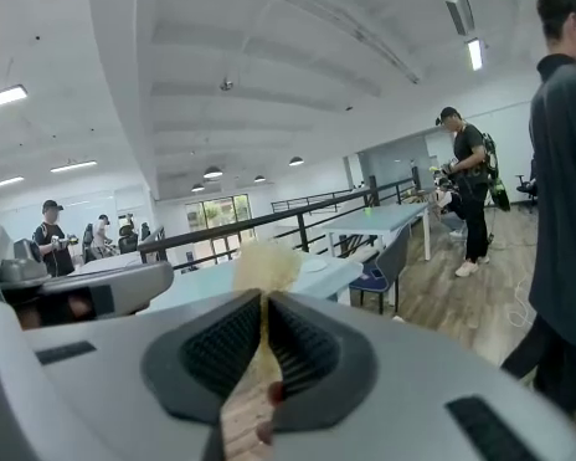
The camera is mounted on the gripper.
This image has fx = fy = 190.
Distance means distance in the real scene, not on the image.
Q1. How much distance lies between point (221, 216) and point (417, 128), point to point? Round it. Reply in plain English.
A1. roughly 6.4 metres

Q2. From where this photo was taken, how far away is point (418, 290)? Round it. Reply in plain English.
A2. 1.8 metres.

Q3. How far is point (304, 235) from where the picture was taken? Round it. Reply in plain English.
A3. Somewhere near 2.1 metres.

Q4. Depth to point (101, 139), please. Round it. Reply in plain English.
A4. Roughly 2.8 metres from the viewpoint.

Q5. Which object lies further away from the lens, point (226, 183) or point (250, 127)? Reply in plain English.
A5. Point (226, 183), by depth.

Q6. Say how far point (226, 183) is from point (304, 235). Round it. Reply in plain English.
A6. 4.8 metres

Q7. Give me the depth of point (221, 216). Round it. Reply in plain English.
A7. About 6.0 metres.

